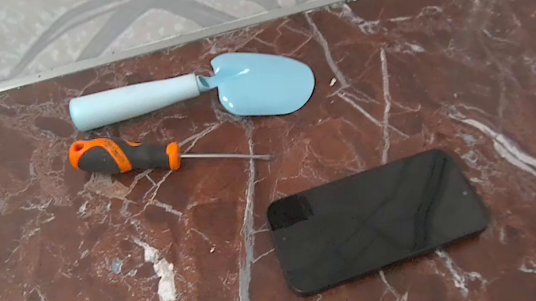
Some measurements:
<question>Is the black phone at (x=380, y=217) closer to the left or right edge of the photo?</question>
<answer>Right.</answer>
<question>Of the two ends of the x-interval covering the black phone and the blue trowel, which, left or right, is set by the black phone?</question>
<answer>Right.</answer>
